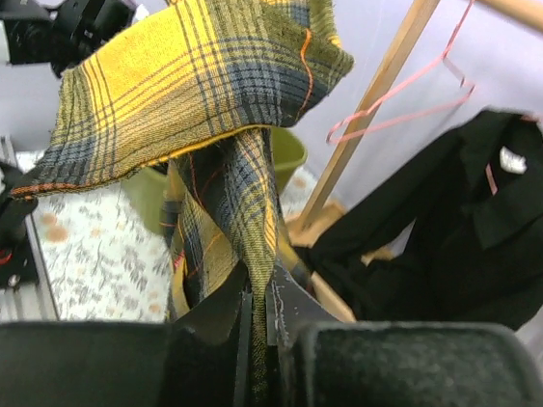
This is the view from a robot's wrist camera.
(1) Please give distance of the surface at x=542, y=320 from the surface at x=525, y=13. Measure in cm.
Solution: 43.7 cm.
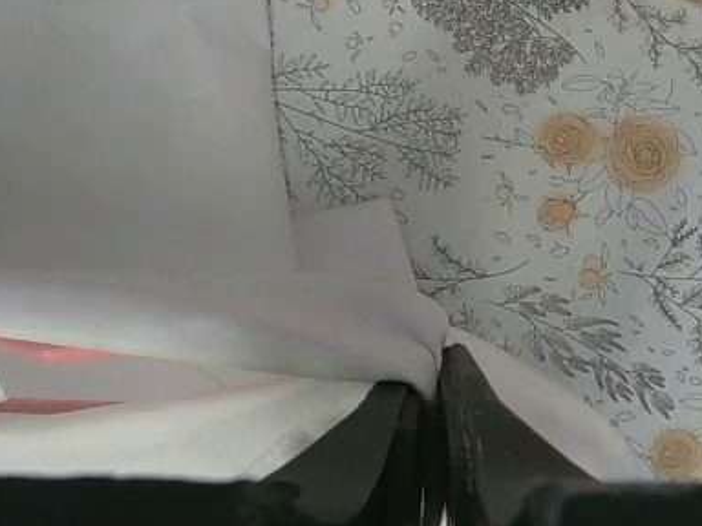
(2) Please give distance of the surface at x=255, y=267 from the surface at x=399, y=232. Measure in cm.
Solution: 7.6 cm.
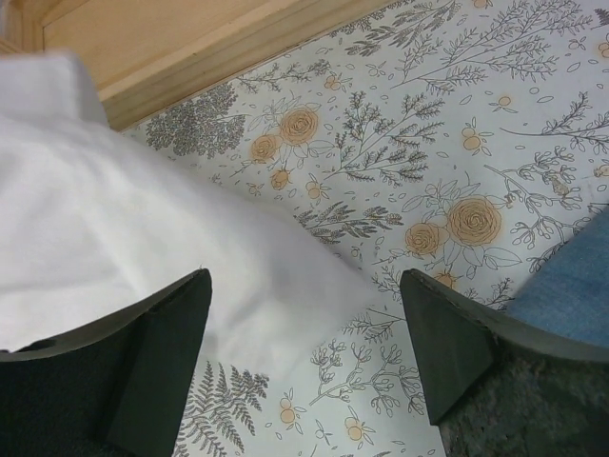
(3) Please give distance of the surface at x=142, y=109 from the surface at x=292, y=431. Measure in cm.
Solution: 36.5 cm.
